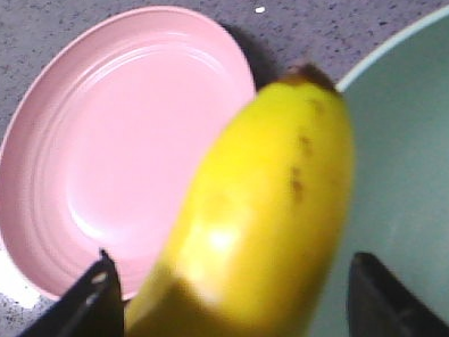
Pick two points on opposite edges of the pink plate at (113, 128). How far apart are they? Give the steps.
Real span ≈ 19.3 cm
Opposite edges: (29, 279), (189, 10)
Apparent span = sqrt((189 - 29)^2 + (279 - 10)^2) = 313 px
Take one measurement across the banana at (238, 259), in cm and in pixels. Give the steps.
Real span ≈ 3.4 cm
Opposite edges: (173, 230), (318, 296)
Apparent span = sqrt((318 - 173)^2 + (296 - 230)^2) = 159 px
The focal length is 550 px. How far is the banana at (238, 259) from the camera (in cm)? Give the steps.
Distance from the camera = focal length * real span / apparent span = 550 * 3.4 / 159 = 11.8 cm
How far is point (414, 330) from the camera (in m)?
0.08
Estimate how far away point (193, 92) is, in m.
0.36
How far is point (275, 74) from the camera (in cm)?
34.3
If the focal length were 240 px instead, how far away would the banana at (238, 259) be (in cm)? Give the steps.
Distance from the camera = focal length * real span / apparent span = 240 * 3.4 / 159 = 5.1 cm
